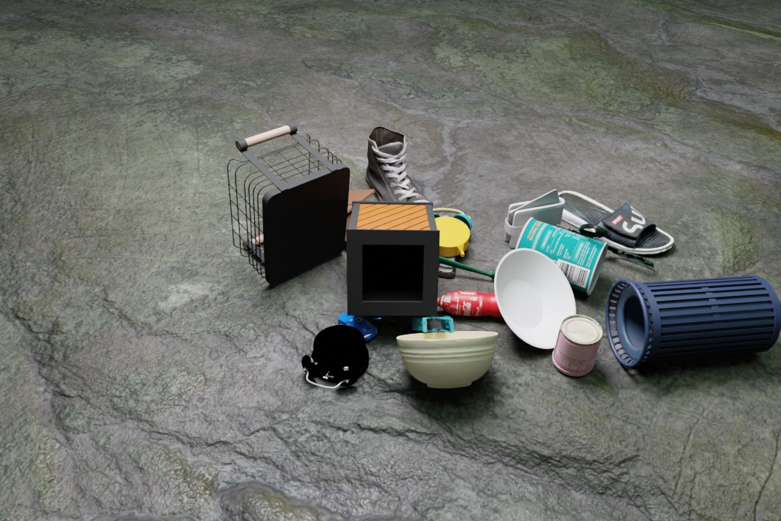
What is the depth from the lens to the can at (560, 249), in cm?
120.9
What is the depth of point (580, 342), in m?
1.016
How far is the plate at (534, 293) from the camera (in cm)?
111.8
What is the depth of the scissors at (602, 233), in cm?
122.8
